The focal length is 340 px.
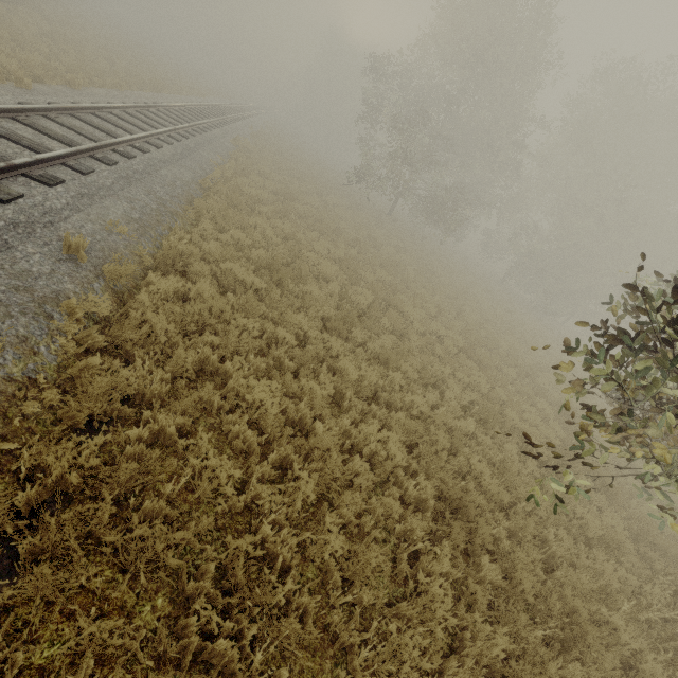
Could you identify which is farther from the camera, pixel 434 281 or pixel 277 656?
pixel 434 281

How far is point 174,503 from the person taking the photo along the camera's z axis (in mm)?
3809

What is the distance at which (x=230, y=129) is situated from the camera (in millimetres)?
22344

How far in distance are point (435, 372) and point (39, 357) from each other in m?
8.35

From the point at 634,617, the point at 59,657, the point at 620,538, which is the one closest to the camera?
the point at 59,657

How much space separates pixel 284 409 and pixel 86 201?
5.64m

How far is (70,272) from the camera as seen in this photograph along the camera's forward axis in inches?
198

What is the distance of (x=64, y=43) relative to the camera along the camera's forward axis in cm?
1686

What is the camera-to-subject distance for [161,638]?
9.21 ft

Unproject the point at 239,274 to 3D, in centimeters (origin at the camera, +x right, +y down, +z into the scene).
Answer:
(-228, -147, 779)

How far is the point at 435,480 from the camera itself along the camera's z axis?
589cm

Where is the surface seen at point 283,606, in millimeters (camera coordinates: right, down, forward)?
(-575, 2766, 3506)

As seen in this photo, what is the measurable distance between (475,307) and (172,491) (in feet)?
63.6

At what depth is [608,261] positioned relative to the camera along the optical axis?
1085 inches

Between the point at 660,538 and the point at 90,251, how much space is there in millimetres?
13498

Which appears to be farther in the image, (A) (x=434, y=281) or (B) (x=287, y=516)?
(A) (x=434, y=281)

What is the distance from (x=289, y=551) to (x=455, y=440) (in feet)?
14.6

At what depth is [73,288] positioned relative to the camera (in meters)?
4.87

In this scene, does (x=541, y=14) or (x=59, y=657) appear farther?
(x=541, y=14)

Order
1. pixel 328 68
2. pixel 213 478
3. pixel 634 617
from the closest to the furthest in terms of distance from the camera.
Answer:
1. pixel 213 478
2. pixel 634 617
3. pixel 328 68

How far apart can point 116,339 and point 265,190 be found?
40.3 ft
